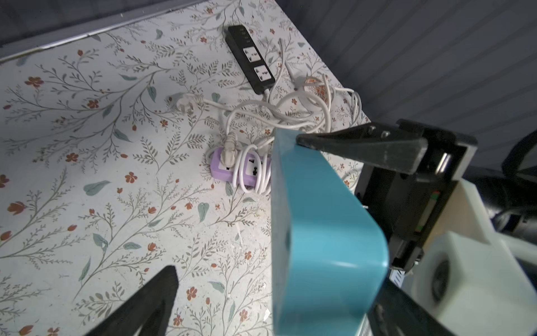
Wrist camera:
> If paint floods the photo upward from the bottom, does the purple power strip at 224,171 stay clear of it longer than the black power strip at 255,63?
no
> Were the white plug at 185,103 dragged directly away from the gripper, would it drift right or left in this view?
left
> Treating the picture as a map oriented with north at the top, which is further south: the purple power strip at 224,171 or the black power strip at 255,63?
the purple power strip
